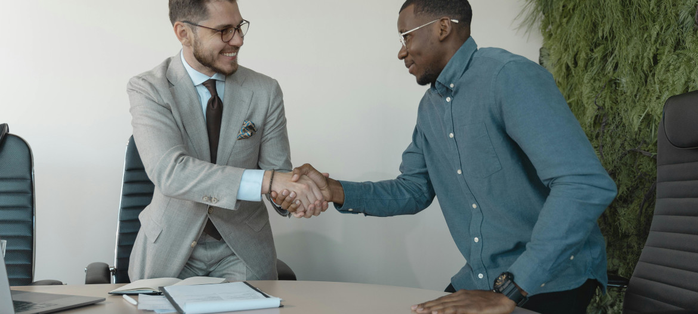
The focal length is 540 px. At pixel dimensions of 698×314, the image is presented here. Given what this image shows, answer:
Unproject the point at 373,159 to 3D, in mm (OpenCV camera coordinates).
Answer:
(145, 14, 3146)

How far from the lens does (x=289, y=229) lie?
10.1 ft

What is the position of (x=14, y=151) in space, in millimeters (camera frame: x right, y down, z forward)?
(-1406, -25, 2256)

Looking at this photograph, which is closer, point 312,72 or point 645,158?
point 645,158

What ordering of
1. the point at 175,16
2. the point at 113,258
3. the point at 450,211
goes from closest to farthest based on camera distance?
the point at 450,211 < the point at 175,16 < the point at 113,258

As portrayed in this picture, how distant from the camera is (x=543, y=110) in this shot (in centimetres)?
147

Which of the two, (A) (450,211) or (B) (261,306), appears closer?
(B) (261,306)

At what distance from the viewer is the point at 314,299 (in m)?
1.43

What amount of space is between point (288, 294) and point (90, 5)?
6.77 feet

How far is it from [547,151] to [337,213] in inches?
72.5

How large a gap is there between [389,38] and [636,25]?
4.20 ft

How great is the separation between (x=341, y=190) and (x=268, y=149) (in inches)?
17.0

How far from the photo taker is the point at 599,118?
2852mm

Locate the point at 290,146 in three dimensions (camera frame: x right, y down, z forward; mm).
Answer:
(-330, -58, 3049)

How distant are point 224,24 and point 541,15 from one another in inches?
79.7

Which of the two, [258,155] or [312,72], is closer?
[258,155]

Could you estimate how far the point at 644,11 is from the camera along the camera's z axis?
244cm

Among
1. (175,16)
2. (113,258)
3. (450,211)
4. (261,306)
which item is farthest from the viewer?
(113,258)

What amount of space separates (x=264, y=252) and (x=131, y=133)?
1158 millimetres

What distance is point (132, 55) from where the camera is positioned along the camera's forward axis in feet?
9.22

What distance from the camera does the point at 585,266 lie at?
5.22 feet

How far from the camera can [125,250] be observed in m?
2.36

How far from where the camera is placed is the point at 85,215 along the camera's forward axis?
2785 mm
